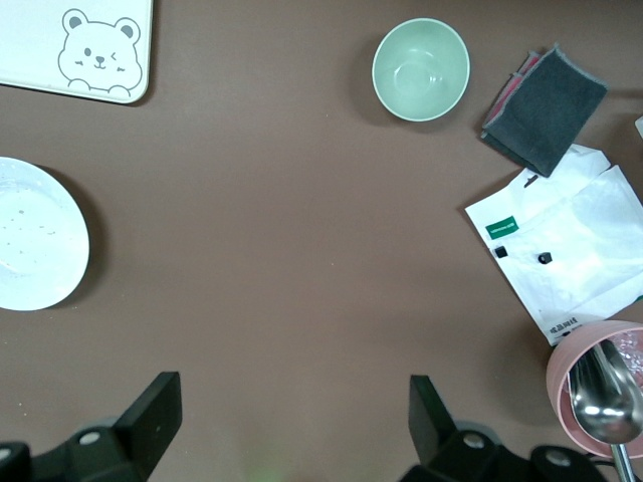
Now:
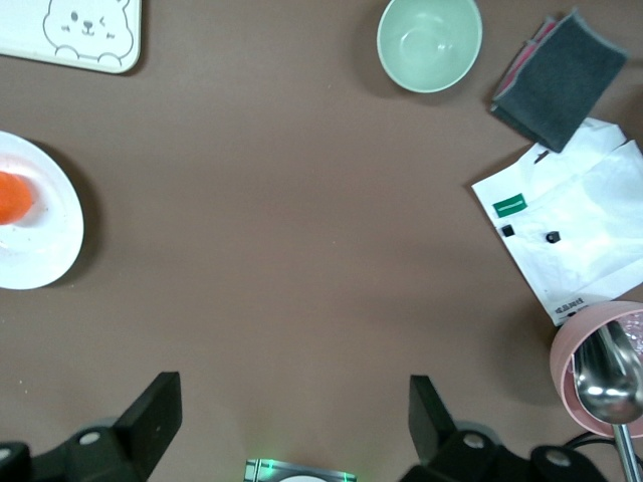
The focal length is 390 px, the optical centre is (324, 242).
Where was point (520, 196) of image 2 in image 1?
[512, 218]
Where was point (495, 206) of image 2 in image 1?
[488, 228]
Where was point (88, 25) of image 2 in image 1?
[100, 60]
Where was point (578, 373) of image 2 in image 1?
[574, 392]
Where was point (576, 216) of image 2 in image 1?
[566, 237]
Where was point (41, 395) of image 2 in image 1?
[40, 417]
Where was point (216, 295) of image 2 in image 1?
[217, 316]
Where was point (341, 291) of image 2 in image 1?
[339, 312]
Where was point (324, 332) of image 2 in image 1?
[322, 353]
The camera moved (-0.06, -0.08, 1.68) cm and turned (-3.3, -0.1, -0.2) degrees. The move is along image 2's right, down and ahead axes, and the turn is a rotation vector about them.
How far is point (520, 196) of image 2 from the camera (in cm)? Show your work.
In image 1: (512, 218)
Lens distortion: small
Without the rotation = (512, 218) rotated by (3.3, 0.1, 0.2) degrees = (514, 196)
Shift in x = 514 − 520 = -6 px, too small to triangulate
Depth by eye ≈ 53.7 cm
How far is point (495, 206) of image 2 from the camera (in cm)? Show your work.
In image 1: (488, 228)
Lens distortion: small
Without the rotation = (488, 228) rotated by (3.3, 0.1, 0.2) degrees = (489, 206)
Shift in x = 489 − 495 = -6 px, too small to triangulate
Depth by eye ≈ 54.3 cm
